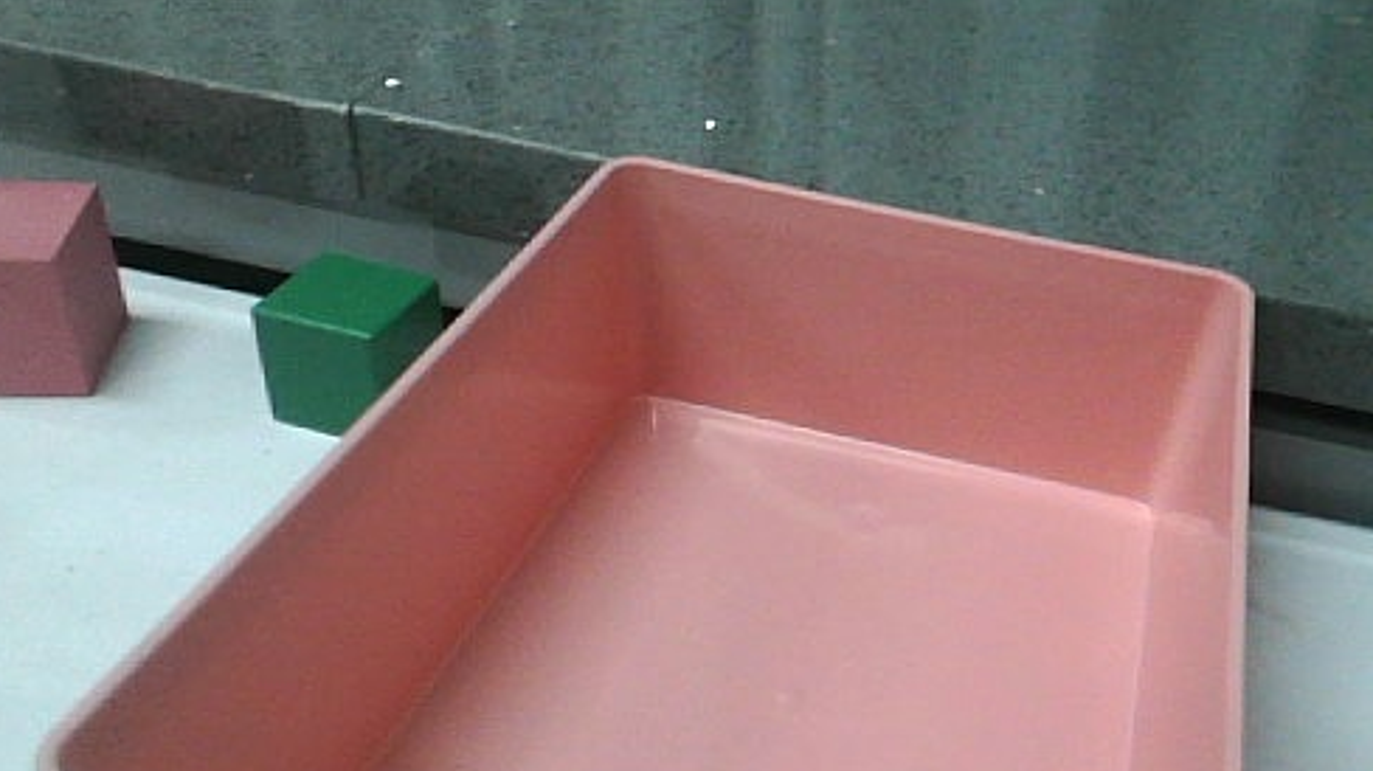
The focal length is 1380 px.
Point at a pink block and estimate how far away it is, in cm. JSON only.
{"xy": [54, 313], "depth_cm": 51.4}
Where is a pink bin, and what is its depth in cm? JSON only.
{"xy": [786, 499], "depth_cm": 52.6}
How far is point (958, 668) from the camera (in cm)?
46.6
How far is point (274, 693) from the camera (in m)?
0.349
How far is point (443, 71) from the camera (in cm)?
57.3
